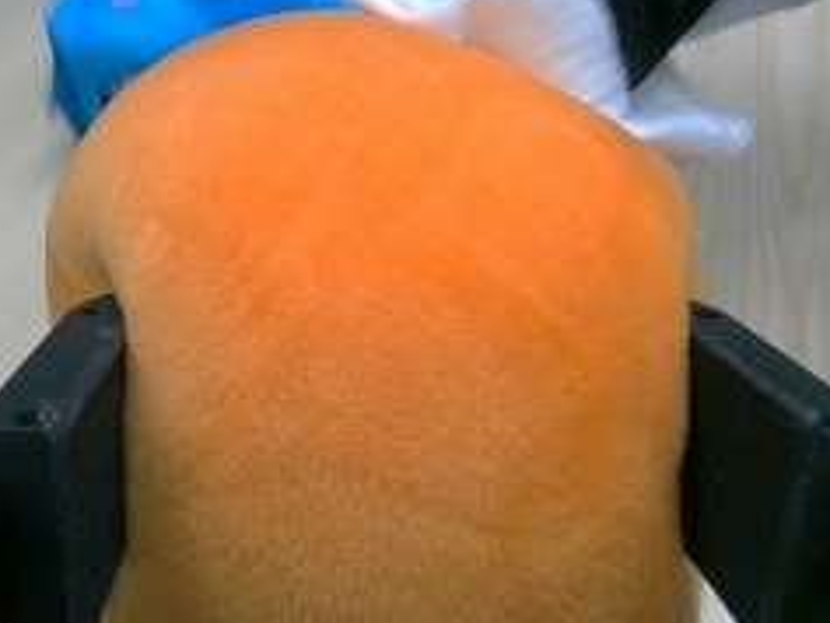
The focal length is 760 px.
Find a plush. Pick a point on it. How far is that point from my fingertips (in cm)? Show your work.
Where the fingertips would meet: pixel (387, 337), depth ~ 11.4 cm
Plush: pixel (379, 236), depth ~ 7.6 cm
Forward = object depth - fingertip depth = 7.6 - 11.4 = -3.8 cm
Right of the fingertips ~ -0.4 cm
Down from the fingertips ~ -1.3 cm
Straight-line distance = sqrt(forward**2 + right**2 + down**2) = sqrt((-3.8)**2 + (-0.4)**2 + (-1.3)**2) = 4.0 cm
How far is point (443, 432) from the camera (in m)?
0.073
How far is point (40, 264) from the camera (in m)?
0.300
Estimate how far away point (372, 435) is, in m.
0.073
